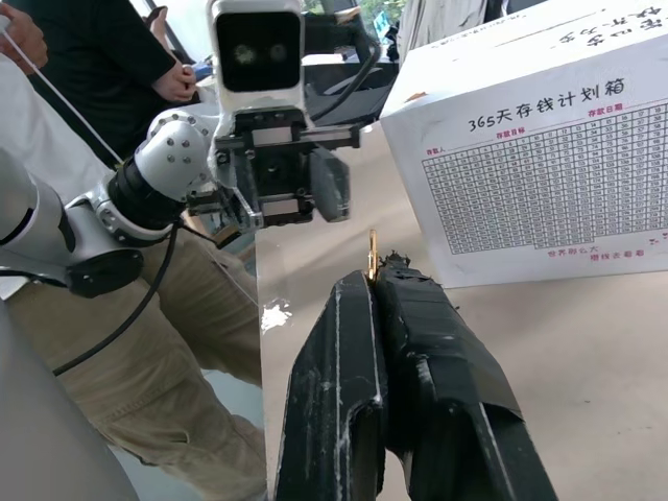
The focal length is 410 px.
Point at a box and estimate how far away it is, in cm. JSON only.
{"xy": [527, 143], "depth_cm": 20.9}
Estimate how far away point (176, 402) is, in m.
0.609
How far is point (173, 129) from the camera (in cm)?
28.6
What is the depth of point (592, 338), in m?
0.224
